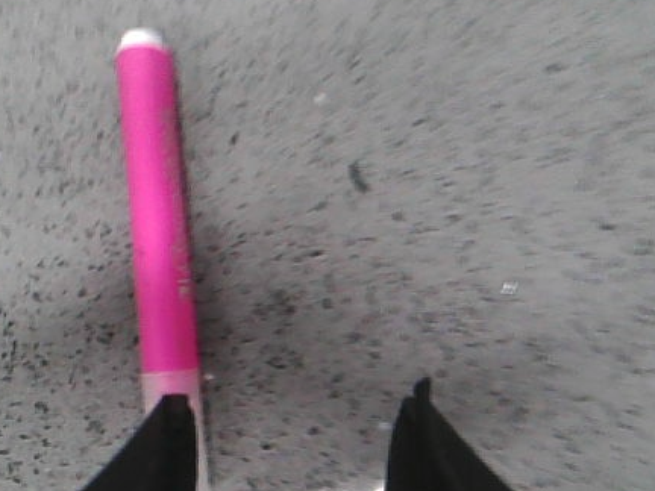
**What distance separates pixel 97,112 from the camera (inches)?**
9

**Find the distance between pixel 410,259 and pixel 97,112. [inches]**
4

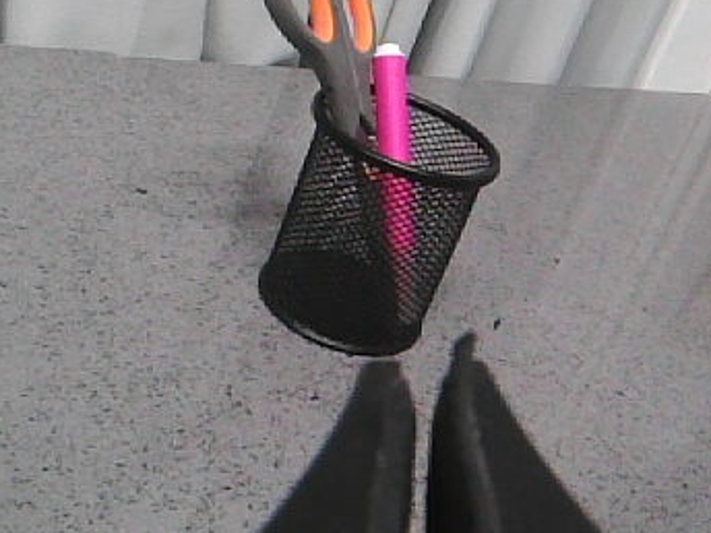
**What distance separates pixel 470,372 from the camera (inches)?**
4

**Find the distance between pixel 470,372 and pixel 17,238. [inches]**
15

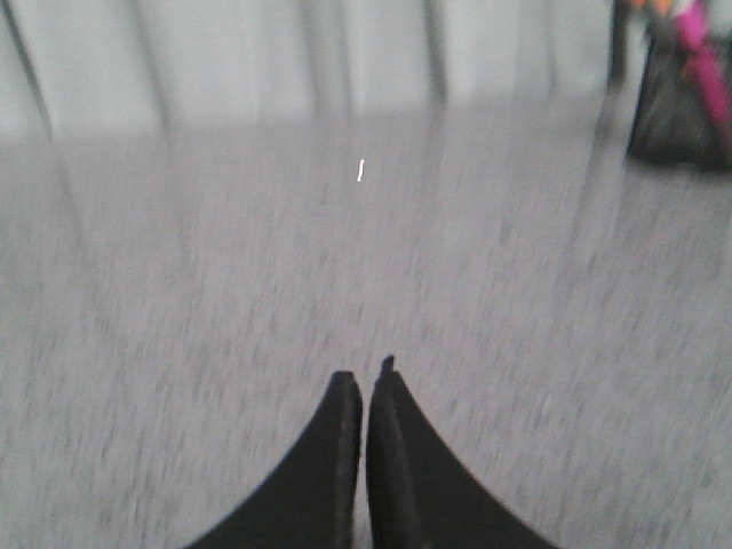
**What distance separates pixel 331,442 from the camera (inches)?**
3

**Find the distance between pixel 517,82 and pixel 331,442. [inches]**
25

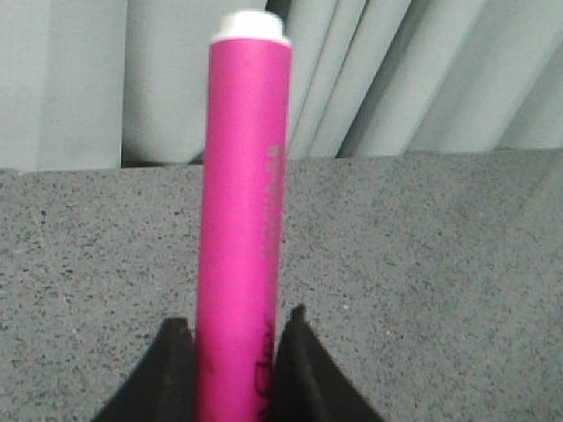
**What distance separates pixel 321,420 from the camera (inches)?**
3

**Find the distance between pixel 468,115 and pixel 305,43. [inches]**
8

